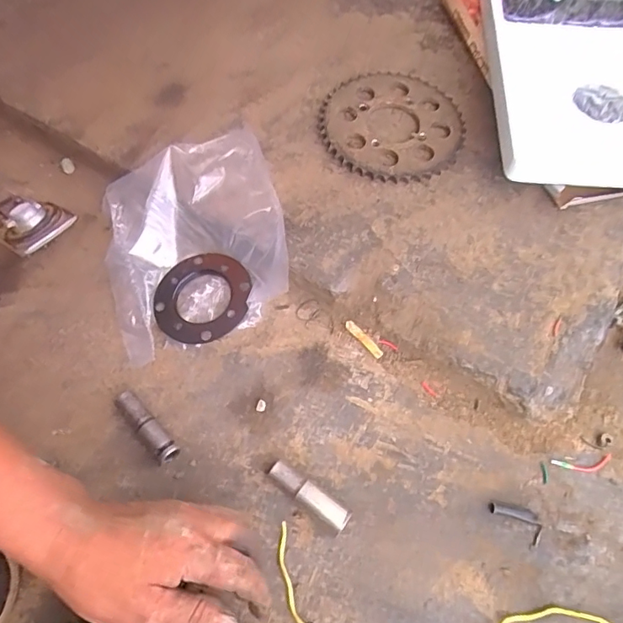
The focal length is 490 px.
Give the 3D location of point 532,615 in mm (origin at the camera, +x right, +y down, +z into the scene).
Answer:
(177, 244, 393)

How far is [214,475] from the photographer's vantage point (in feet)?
1.44

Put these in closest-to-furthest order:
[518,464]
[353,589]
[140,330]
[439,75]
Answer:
[353,589] → [518,464] → [140,330] → [439,75]

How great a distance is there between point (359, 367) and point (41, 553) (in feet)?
0.96

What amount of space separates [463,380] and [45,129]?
1.852ft

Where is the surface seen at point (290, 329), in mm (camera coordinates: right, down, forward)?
(-22, 18, 500)

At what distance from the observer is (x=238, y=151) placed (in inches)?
20.59

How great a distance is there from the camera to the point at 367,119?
592mm

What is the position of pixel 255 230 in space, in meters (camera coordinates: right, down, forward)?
(-0.058, -0.084, 0.508)

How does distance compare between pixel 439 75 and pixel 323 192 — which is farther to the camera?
pixel 439 75

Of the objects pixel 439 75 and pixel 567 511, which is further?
pixel 439 75

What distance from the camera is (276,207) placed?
0.50 meters

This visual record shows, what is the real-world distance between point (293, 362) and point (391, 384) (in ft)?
0.32

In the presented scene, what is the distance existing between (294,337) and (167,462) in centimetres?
16.6

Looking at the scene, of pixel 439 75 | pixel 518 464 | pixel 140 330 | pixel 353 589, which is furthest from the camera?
pixel 439 75

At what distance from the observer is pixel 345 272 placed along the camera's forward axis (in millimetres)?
498

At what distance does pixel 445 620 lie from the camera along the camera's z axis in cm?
39.1

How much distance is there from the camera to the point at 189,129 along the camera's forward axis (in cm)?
57.5

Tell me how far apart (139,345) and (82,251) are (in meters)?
0.15

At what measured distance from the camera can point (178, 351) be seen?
49.1 centimetres

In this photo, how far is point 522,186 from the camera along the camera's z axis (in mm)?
550

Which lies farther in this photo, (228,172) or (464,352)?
(228,172)

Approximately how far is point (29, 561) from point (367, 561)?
0.25 metres
